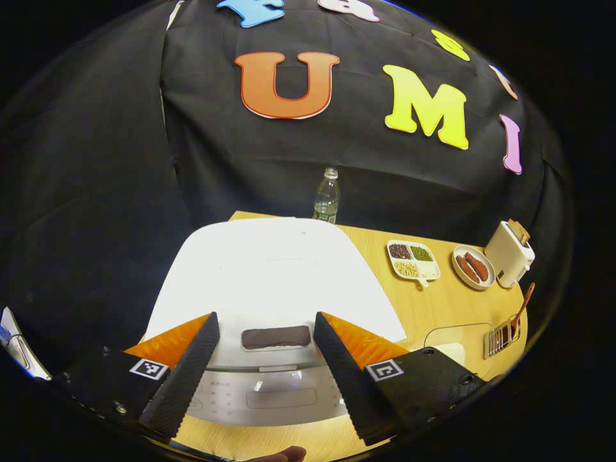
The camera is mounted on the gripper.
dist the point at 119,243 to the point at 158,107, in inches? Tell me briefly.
About 19.1 inches apart.
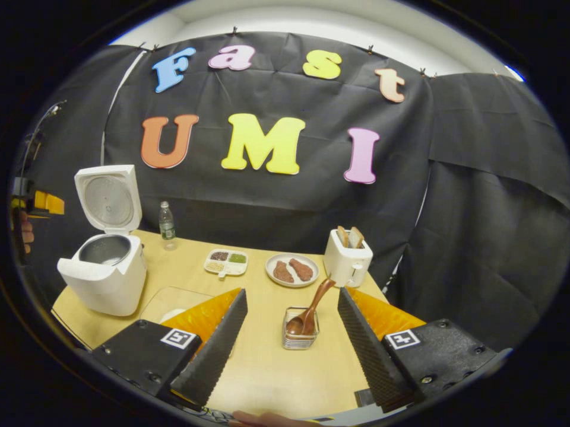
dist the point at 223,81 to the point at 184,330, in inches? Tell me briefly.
About 41.5 inches apart.
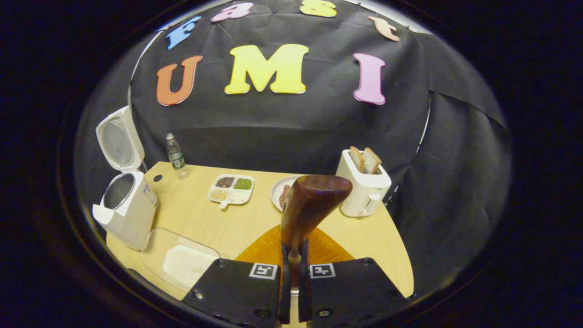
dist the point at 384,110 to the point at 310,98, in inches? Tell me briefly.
About 15.2 inches apart.
